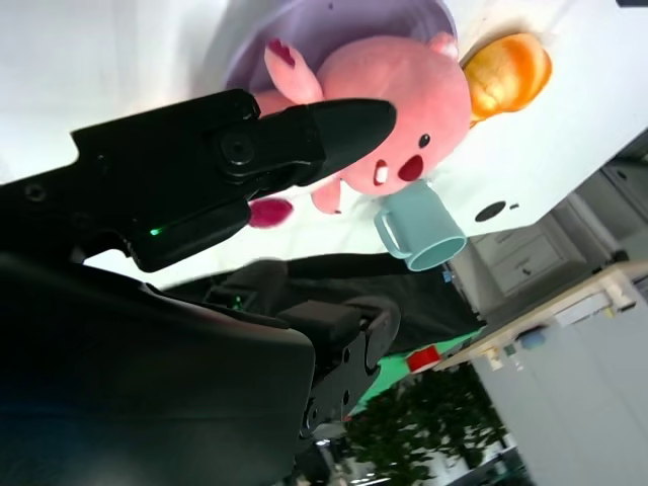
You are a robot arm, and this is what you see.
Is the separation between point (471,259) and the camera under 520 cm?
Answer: yes
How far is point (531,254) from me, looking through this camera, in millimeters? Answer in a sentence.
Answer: The estimated depth of point (531,254) from the camera is 2005 mm.
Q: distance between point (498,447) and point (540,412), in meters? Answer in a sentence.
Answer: The distance from point (498,447) to point (540,412) is 2.489 m.
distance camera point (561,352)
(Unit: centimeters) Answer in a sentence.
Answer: Along the camera's viewing axis, point (561,352) is 215.3 cm out.
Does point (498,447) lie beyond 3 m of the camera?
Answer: yes
